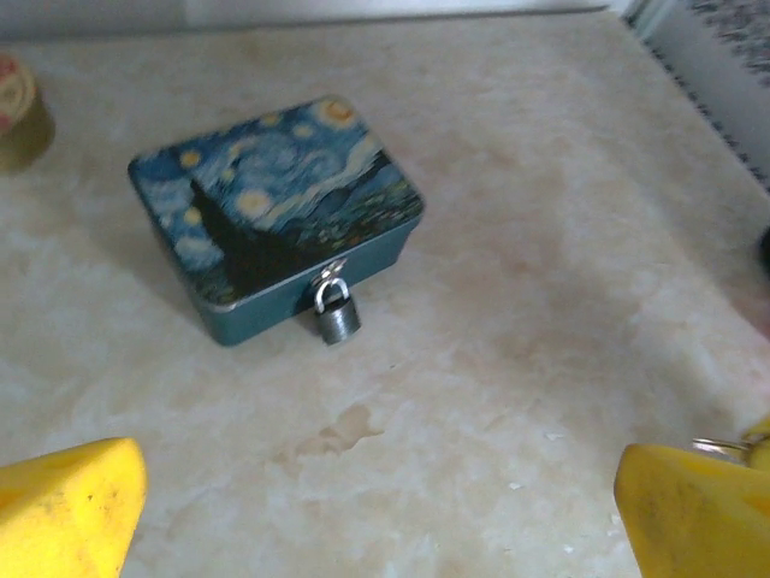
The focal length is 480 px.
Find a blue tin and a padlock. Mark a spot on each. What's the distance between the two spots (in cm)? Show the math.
Blue tin: at (255, 204), depth: about 31.8 cm
Padlock: at (338, 316), depth: about 35.0 cm
Gap across the image: about 9.3 cm
Depth gap = 35.0 - 31.8 = 3.2 cm
Straight-line distance = sqrt(gap across the image^2 + depth gap^2) = sqrt(9.3^2 + 3.2^2) = 9.8 cm
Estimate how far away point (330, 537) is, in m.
0.305
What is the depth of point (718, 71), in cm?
65.9
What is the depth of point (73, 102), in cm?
41.3
